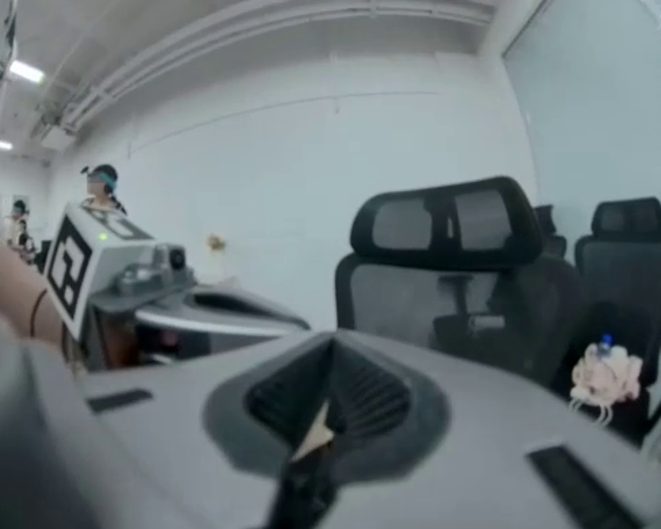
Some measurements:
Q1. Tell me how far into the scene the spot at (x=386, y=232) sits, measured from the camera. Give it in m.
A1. Roughly 0.422 m.

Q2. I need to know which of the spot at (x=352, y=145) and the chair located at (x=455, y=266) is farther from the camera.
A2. The spot at (x=352, y=145).

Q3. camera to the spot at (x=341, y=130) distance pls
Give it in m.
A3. Roughly 1.295 m.

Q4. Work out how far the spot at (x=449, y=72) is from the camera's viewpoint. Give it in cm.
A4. Roughly 108.6 cm.

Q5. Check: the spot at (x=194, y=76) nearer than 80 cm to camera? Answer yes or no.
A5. No.

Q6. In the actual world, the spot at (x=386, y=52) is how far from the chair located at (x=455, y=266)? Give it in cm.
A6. Roughly 194.2 cm.

